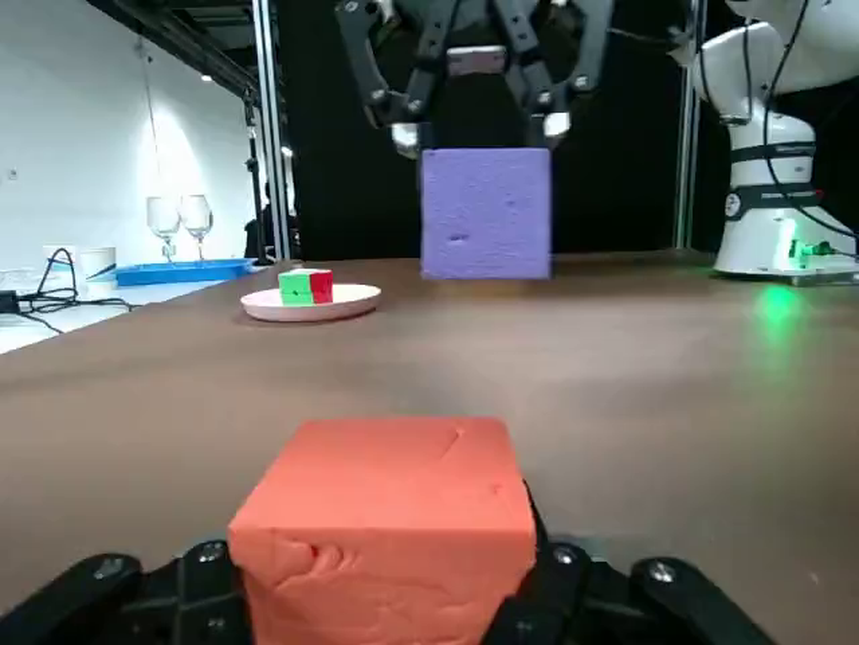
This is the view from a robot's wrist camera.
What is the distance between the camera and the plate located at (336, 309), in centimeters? Around 63.3 cm.
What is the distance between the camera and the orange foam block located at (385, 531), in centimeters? Around 9.4 cm.
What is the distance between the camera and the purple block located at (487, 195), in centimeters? Around 28.5 cm.
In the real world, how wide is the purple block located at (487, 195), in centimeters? Around 6.9 cm.
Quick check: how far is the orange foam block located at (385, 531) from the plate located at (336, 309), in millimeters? Around 553 mm.
